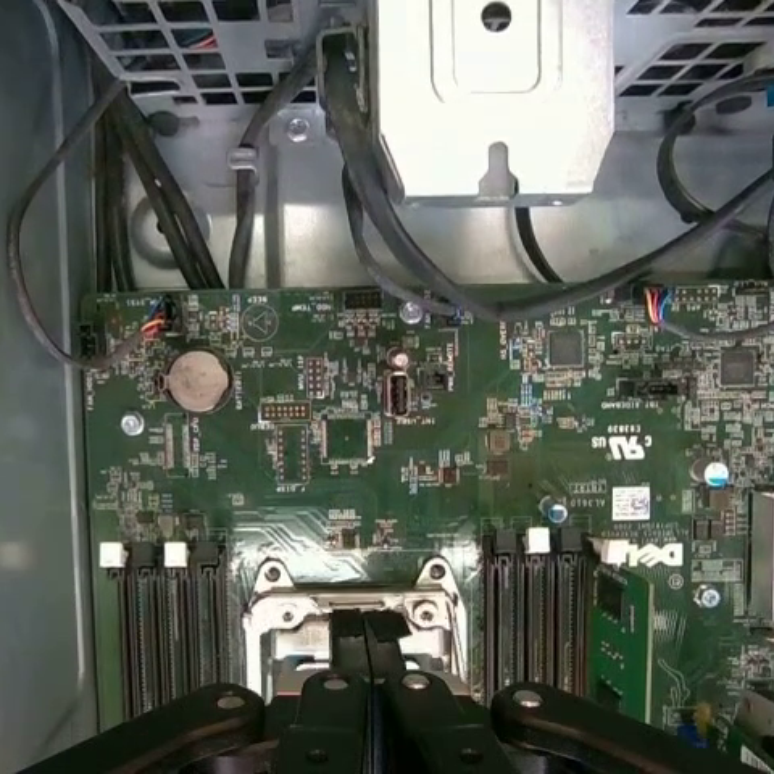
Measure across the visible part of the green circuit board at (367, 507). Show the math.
True span ≈ 22.5 cm
Edges: (89, 505), (748, 511)
Span in the image = sqrt((748 - 89)^2 + (511 - 505)^2) = 659 px
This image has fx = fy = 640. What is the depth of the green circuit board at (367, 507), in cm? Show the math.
Depth = focal length * true span / span in the image = 640 * 22.5 / 659 = 21.9 cm
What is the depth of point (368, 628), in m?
0.147
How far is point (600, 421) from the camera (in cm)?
21.5
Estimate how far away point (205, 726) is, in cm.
9.9
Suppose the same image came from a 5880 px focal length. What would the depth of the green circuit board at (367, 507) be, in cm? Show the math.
Depth = focal length * true span / span in the image = 5880 * 22.5 / 659 = 200.8 cm
